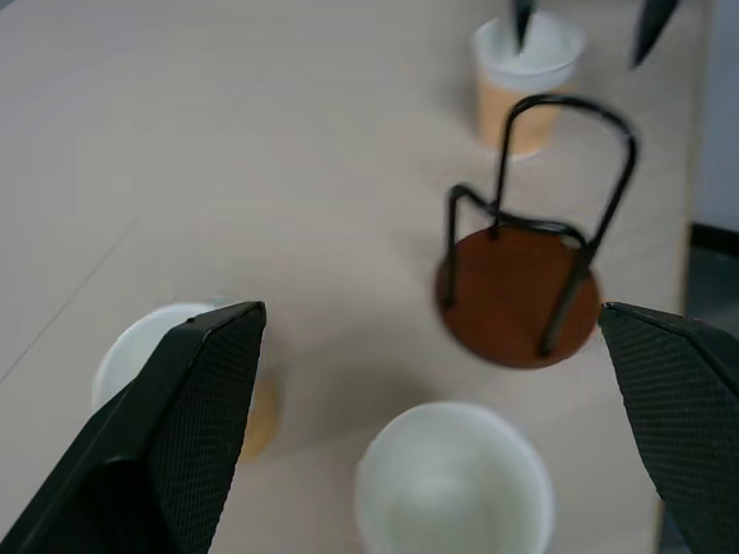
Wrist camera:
Need depth of the point at <668, 450> from the camera.
A) 7.9 cm
B) 4.2 cm
C) 14.9 cm
A
Compare the point at <204, 536> with the point at <381, 274>: which one is closer to the camera?
A) the point at <381, 274>
B) the point at <204, 536>
B
What distance is the point at <203, 413> from the camera at?
A) 53.8 cm
B) 27.6 cm
C) 7.2 cm
D) 14.1 cm
C
Given the point at <707, 545> and the point at <697, 153>, return the one closer to the camera.
A) the point at <707, 545>
B) the point at <697, 153>
A
How far back from the lens is the point at <640, 440>?
A) 40.1 cm
B) 4.1 cm
C) 8.8 cm
D) 18.8 cm
C
